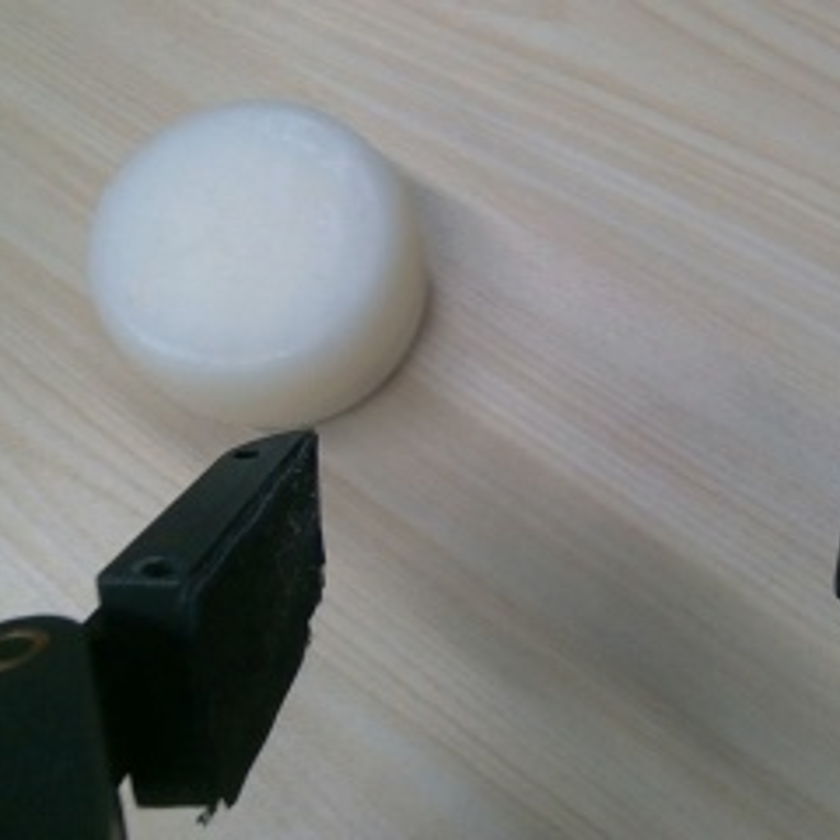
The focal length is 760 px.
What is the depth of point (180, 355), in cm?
14.1
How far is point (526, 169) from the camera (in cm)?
18.7
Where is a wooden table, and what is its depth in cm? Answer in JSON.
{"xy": [817, 211], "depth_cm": 17.9}
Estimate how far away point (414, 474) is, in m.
0.17
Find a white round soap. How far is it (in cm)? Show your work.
Position in the image: (257, 260)
Edge pixels: (132, 158), (395, 368)
Apparent size = √((395 − 132)² + (368 − 158)²) = 337 px
Actual size ≈ 6.7 cm
Depth = focal length × actual size ÷ apparent size = 760 × 6.7 ÷ 337 = 15.1 cm
